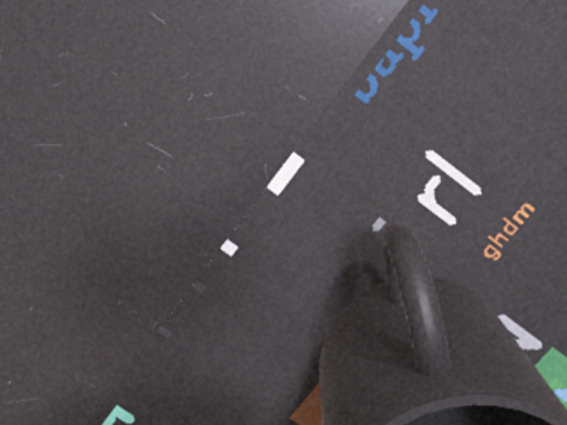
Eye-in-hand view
> Report the depth value at the surface at <543, 189>. (in cm) Round it. Number only.
27
> What's the depth to the surface at <8, 137>? (in cm) Round it. Number only.
27
> Checking: how far is the surface at <8, 137> from the surface at <543, 189>? (in cm) Round it. Number only.
21
